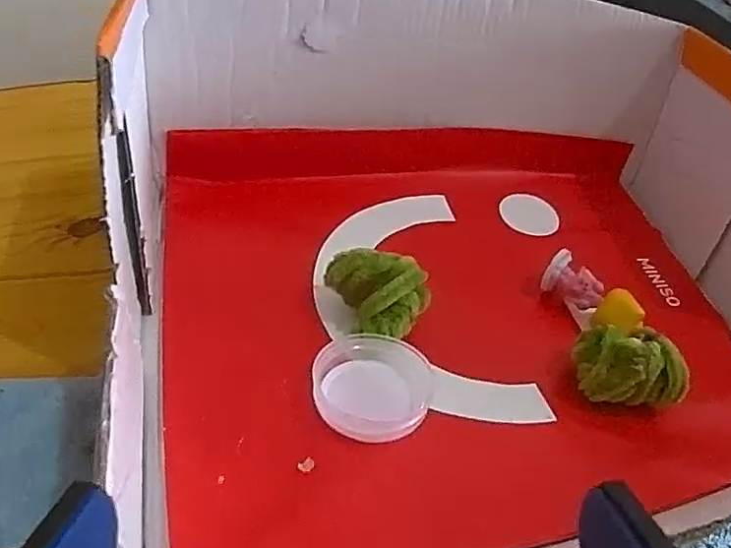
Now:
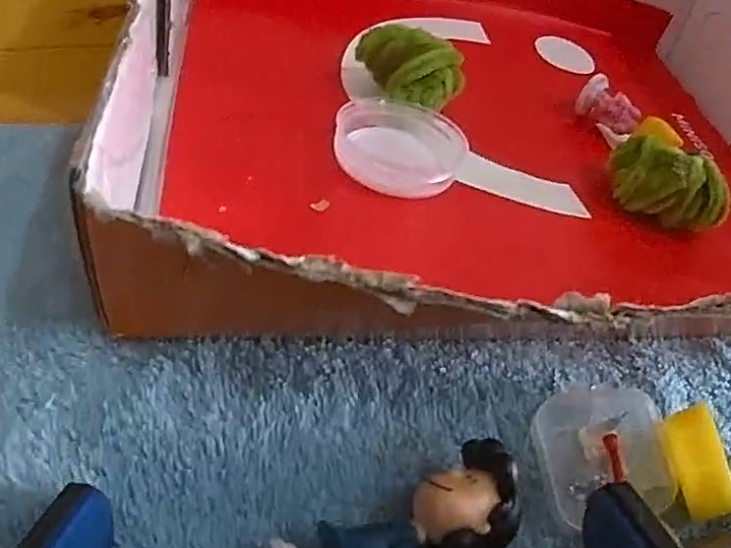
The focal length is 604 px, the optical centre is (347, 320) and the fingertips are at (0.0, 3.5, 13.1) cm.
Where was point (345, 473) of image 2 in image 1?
out of view
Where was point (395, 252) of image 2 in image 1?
[377, 511]
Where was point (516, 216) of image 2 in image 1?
[486, 438]
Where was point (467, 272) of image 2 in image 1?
[442, 525]
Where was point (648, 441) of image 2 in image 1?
out of view
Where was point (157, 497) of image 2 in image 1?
out of view
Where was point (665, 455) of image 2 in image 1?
out of view
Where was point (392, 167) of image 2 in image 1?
[367, 415]
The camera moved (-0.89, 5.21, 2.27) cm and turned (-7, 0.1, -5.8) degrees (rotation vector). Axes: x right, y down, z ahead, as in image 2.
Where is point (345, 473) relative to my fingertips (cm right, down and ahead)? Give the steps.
Match in image 1: out of view, so can't triangulate
Estimated depth ≈ 13.0 cm
Right of the camera = (x - centre x) · depth / focal length = (345 - 347) · 13.0 / 604 = 0.0 cm
Down from the camera = (y - centre y) · depth / focal length = (473 - 320) · 13.0 / 604 = 3.3 cm
From the fingertips = (right, down, depth) - fingertips = (0.0, 3.3, 13.0) - (0.0, 3.5, 13.1) = (0.0, -0.2, -0.1) cm
Is that point where the fingertips would close? yes
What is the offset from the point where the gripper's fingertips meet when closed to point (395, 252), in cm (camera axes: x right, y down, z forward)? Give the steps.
Match in image 1: (377, 511)
Lens distortion: small
Without the rotation = (377, 511) rotated by (7, -0.1, 5.8) degrees = (360, 434)
Disparity in y = 434 - 252 = 182 px
Pixels from centre = 434 - 320 = 114 px
Depth = (focal length · move down - pixels from centre · move ahead) / disparity = (604 · 5.21 - 114 · 2.27) / 182 = (3146.84 - 258.78) / 182 = 2888.06 / 182 = 15.9 cm
Right of the camera = (x - centre x) · depth / focal length = (395 - 347) · 15.9 / 604 = 1.3 cm
Down from the camera = (y - centre y) · depth / focal length = (252 - 320) · 15.9 / 604 = -1.8 cm
From the fingertips = (right, down, depth) - fingertips = (1.3, -1.8, 15.9) - (0.0, 3.5, 13.1) = (1.3, -5.3, 2.8) cm
Is that point where the fingertips would close? no
